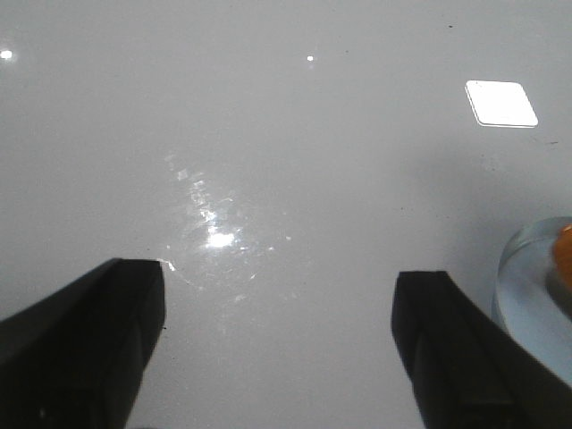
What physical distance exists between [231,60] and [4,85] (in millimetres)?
246

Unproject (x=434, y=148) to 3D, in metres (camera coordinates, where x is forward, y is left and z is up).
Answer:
(0.466, -0.157, 0.049)

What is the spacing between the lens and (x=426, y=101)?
50.9cm

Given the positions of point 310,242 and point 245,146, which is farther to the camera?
point 245,146

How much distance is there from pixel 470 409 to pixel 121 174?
39.4cm

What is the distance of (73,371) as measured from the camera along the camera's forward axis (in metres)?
0.071

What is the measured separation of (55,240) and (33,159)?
0.098 meters

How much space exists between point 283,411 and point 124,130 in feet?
0.999

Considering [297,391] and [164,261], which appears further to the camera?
[164,261]

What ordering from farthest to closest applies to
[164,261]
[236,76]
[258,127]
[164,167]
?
1. [236,76]
2. [258,127]
3. [164,167]
4. [164,261]

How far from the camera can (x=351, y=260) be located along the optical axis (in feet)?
1.247

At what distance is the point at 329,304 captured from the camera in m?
0.355

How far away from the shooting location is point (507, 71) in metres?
0.552

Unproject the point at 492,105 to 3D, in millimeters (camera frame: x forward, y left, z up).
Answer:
(513, -240, 104)

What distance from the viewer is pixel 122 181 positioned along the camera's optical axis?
409 mm

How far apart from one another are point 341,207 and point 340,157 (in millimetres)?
62

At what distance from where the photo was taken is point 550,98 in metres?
0.528

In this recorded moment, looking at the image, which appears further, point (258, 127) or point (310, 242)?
point (258, 127)

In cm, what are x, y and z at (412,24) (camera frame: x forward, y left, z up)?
(59.7, -17.0, 23.0)

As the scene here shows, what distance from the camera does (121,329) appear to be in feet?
0.269

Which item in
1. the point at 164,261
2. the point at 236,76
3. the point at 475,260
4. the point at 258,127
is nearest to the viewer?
the point at 164,261

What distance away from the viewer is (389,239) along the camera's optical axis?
0.395 metres

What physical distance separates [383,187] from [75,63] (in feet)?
1.212
